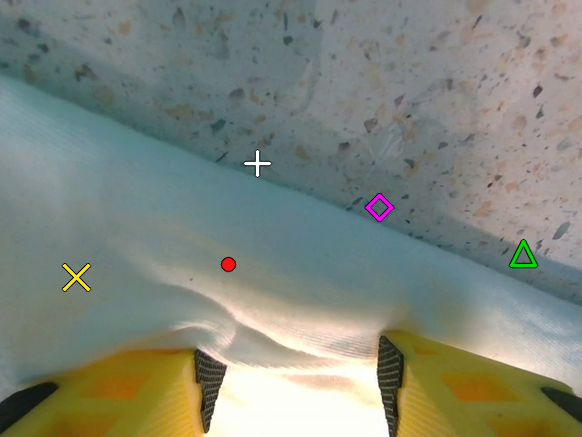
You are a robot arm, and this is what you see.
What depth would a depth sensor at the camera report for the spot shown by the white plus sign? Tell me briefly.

7.2 cm from the camera.

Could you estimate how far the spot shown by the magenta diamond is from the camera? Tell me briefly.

It's roughly 8.2 cm from the lens.

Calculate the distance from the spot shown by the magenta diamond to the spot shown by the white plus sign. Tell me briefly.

Best guess: 3.0 cm.

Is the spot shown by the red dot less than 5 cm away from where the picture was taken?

no

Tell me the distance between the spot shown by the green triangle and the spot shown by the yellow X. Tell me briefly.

Approximately 11.2 cm.

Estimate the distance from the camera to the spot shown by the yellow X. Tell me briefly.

Maybe 7.7 cm.

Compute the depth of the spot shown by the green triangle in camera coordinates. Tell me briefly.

Close to 9.6 cm.

